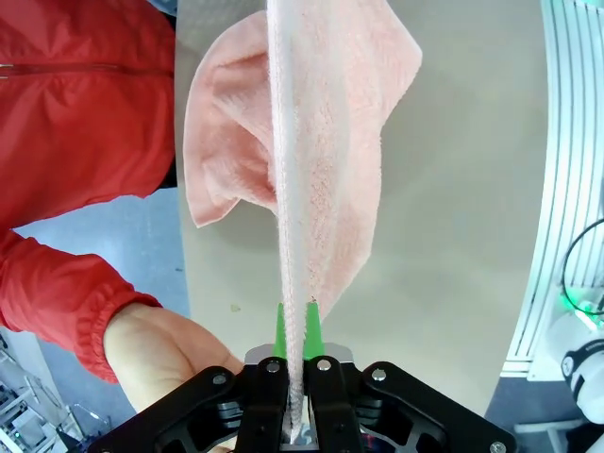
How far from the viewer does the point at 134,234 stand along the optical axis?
1.780 meters

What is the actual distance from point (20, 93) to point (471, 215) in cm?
62.4

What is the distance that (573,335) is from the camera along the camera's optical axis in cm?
50.7

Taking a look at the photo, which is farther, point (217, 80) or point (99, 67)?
point (217, 80)

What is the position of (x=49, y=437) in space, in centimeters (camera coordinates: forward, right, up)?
(284.8, -313.6, -256.2)

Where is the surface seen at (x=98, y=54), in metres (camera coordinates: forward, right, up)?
(0.371, -0.281, 0.247)

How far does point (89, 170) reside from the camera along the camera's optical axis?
43.3 cm

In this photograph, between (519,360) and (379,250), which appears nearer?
(379,250)

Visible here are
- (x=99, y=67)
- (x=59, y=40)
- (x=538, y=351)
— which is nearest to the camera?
(x=59, y=40)

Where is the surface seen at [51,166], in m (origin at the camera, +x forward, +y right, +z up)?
(0.362, -0.329, 0.086)

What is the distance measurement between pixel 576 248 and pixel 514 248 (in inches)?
9.83

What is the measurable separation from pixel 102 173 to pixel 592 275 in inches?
37.26

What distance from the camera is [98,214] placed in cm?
184.0

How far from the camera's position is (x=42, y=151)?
33.8 cm

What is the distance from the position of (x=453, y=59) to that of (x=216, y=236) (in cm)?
47.3

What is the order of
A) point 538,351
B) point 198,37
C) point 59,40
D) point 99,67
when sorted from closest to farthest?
1. point 59,40
2. point 99,67
3. point 198,37
4. point 538,351

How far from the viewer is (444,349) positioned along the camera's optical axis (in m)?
0.522

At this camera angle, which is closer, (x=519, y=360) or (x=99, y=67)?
(x=99, y=67)

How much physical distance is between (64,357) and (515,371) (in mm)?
3256

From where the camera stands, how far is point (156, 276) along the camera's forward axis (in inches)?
71.16

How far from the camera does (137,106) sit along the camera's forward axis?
1.539ft

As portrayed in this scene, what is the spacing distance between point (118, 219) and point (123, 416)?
182.1 cm

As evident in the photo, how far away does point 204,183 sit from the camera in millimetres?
552
